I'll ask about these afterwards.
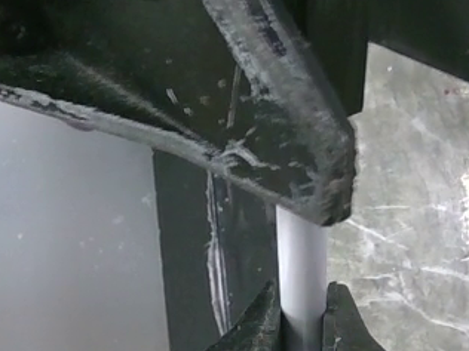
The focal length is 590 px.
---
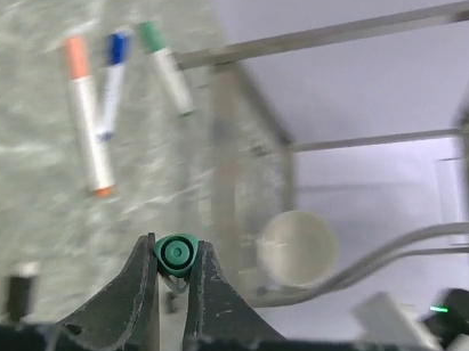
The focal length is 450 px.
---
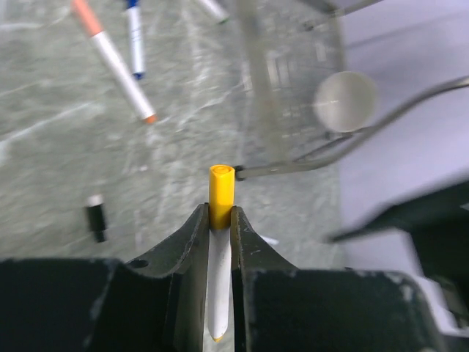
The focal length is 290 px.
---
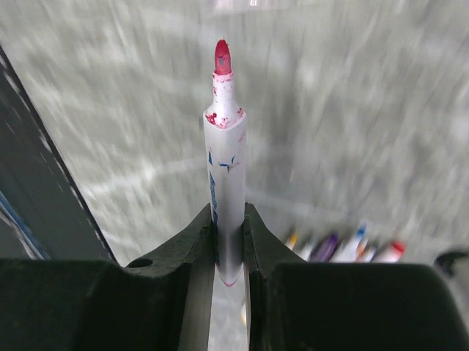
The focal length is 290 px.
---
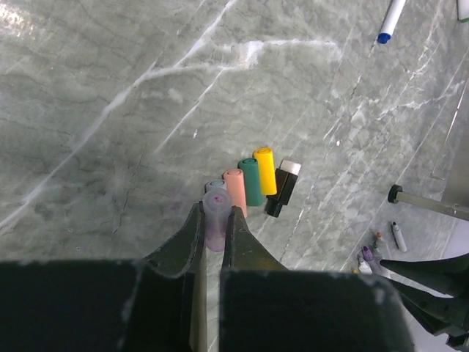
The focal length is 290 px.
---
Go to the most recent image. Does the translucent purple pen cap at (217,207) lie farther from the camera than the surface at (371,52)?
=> no
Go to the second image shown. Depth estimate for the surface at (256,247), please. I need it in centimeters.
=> 72.1 cm
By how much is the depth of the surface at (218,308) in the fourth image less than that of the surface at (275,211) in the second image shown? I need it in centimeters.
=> 53.6 cm
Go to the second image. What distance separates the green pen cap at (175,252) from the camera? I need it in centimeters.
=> 12.5 cm
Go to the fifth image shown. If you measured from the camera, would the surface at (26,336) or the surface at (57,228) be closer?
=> the surface at (26,336)
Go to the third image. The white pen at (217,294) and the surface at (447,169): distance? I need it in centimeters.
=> 69.1 cm
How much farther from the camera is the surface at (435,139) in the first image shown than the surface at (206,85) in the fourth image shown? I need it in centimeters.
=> 18.5 cm
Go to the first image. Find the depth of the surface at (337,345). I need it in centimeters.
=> 9.6 cm
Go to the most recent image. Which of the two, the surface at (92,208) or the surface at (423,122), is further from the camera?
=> the surface at (423,122)
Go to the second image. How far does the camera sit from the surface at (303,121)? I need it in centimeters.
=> 95.1 cm
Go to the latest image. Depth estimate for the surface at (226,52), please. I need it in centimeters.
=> 15.6 cm
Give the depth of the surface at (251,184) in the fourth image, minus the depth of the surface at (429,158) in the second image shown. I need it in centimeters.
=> -75.5 cm
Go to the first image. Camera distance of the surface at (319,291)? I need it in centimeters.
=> 11.3 cm
